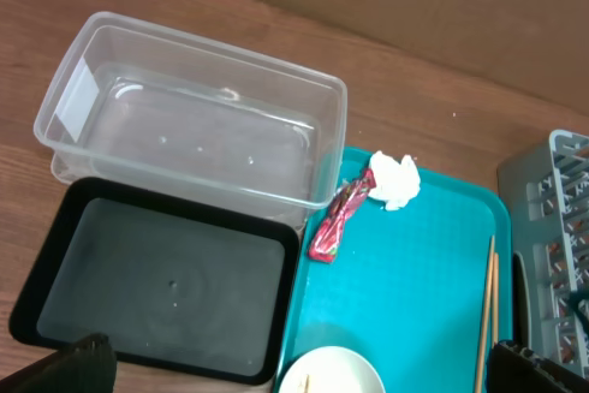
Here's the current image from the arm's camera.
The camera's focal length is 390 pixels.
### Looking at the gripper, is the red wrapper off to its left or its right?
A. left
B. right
B

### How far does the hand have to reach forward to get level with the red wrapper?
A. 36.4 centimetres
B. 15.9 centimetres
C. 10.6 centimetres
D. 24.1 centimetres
A

